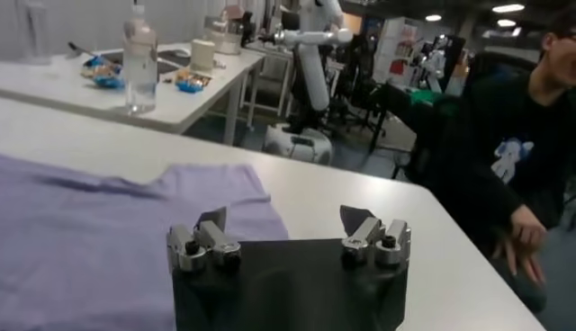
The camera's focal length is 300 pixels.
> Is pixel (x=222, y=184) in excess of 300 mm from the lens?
Yes
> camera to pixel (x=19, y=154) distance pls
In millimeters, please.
Roughly 450 mm.
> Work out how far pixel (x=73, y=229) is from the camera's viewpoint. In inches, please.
The depth is 13.3 in.
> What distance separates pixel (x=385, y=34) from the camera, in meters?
That's 4.743 m.
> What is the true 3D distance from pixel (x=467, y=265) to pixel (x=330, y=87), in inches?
Just about 135.2 in.
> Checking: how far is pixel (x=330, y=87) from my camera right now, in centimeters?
Maybe 366.5 cm.
